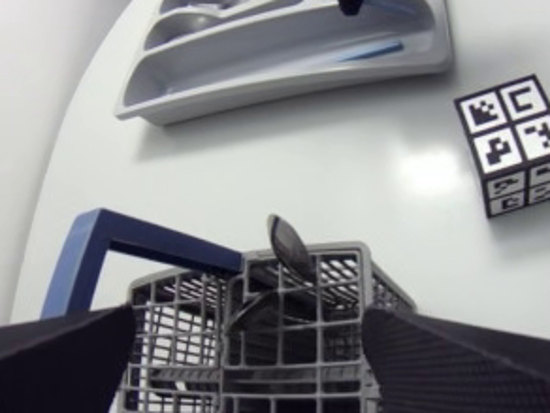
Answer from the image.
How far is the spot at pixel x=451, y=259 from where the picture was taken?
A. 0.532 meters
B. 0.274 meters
B
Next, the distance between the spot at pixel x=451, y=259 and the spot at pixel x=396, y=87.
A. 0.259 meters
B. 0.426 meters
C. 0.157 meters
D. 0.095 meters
C
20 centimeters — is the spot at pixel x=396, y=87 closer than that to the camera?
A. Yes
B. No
B
